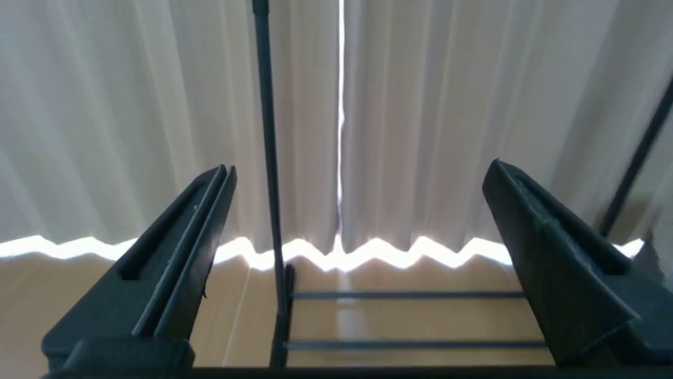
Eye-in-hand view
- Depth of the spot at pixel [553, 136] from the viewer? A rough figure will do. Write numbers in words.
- ninety-two centimetres
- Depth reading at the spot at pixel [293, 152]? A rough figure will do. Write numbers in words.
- ninety-eight centimetres
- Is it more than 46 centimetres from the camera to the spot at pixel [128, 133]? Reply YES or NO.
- YES
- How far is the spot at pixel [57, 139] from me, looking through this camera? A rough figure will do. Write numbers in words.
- ninety-six centimetres
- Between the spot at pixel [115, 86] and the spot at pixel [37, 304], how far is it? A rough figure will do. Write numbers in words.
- sixty-three centimetres
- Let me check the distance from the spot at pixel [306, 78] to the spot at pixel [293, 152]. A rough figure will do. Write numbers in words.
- twenty-one centimetres
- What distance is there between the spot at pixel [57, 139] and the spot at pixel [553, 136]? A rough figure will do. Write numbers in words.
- one hundred thirty-eight centimetres
